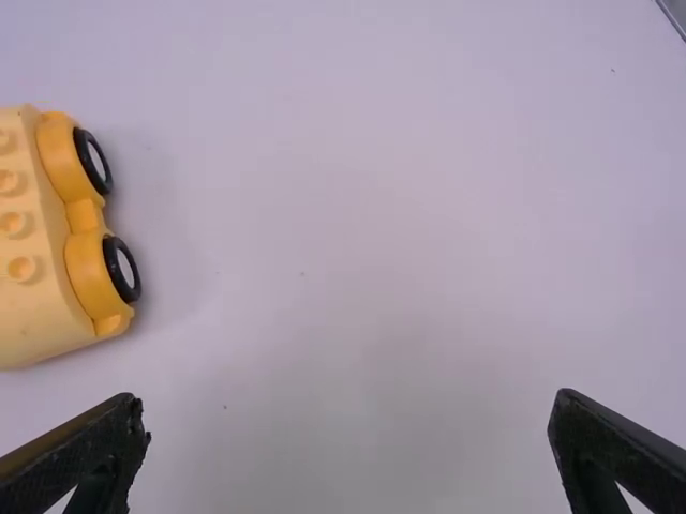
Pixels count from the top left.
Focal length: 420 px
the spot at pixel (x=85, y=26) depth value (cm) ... 19.8
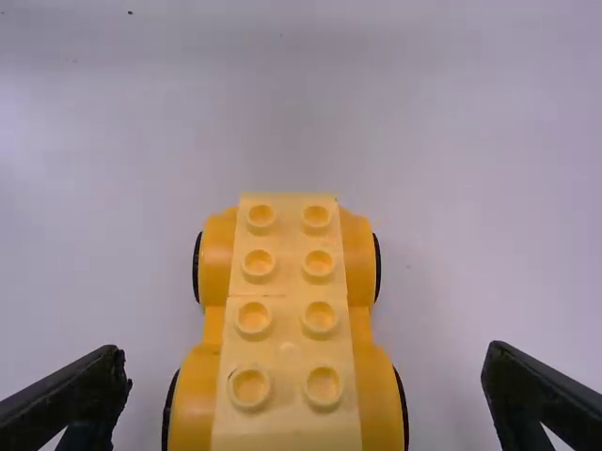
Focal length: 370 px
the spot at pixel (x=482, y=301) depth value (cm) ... 14.0
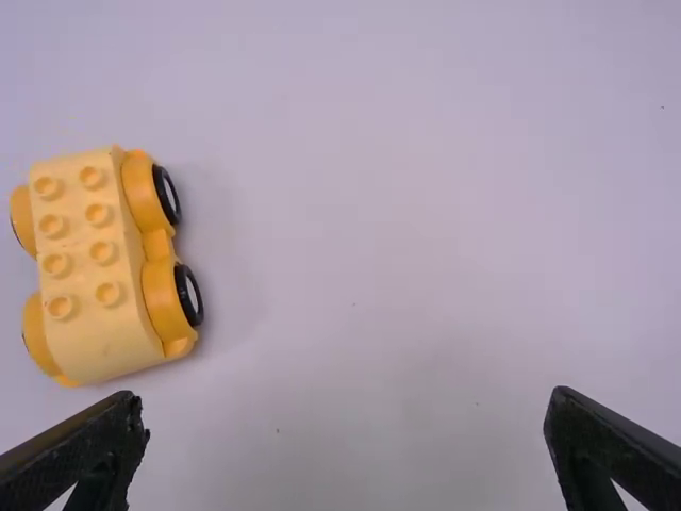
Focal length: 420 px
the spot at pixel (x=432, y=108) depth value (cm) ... 22.7
